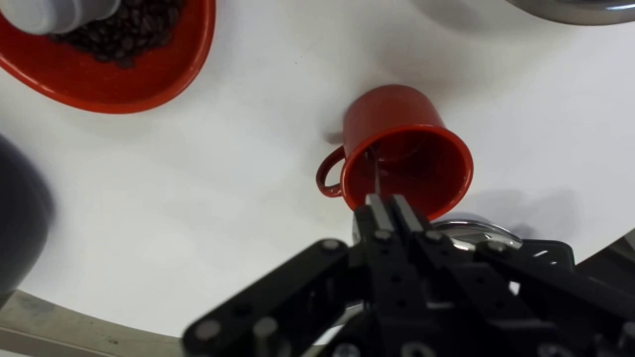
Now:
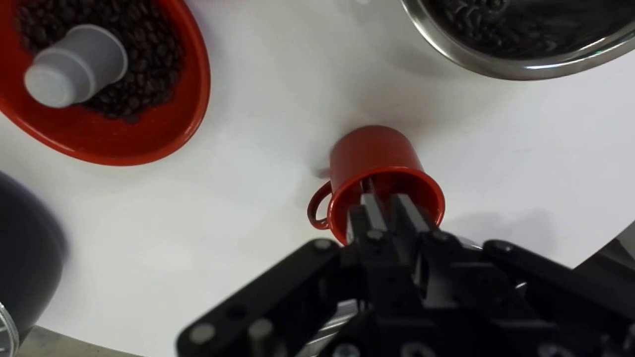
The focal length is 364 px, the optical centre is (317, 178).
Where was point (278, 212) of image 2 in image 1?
[283, 180]
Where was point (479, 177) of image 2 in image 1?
[505, 150]
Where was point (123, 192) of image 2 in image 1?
[115, 149]
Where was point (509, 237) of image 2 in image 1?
[527, 219]
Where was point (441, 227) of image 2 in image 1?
[457, 204]
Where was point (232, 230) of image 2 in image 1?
[232, 198]
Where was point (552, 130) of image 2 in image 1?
[591, 99]
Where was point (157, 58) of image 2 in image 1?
out of view
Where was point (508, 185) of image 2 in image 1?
[535, 161]
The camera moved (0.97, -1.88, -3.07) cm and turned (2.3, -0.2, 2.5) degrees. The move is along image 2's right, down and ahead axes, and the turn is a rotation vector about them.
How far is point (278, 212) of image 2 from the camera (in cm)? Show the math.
Same point in image 1: (283, 180)
Lens distortion: small
With the camera's turn undone = (283, 180) rotated by (-2.3, 0.2, -2.5) degrees = (285, 196)
Shift in y = 196 − 212 = -16 px
Pixels from centre = 196 − 178 = 18 px
Depth = (focal length × move down − pixels from centre × move ahead) / shift = (364 × (-1.88) − 18 × (-3.07)) / (-16) = (-684.32 − (-55.26)) / (-16) = -629.06 / (-16) = 39.3 cm
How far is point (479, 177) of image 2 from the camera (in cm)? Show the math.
Same point in image 1: (505, 150)
Lens distortion: small
With the camera's turn undone = (505, 150) rotated by (-2.3, 0.2, -2.5) degrees = (505, 156)
Shift in x = 505 − 479 = 26 px
Pixels from centre = 505 − 317 = 188 px
Depth = (focal length × move right − pixels from centre × move ahead) / shift = (364 × 0.97 − 188 × (-3.07)) / 26 = (353.08 − (-577.16)) / 26 = 930.24 / 26 = 35.8 cm
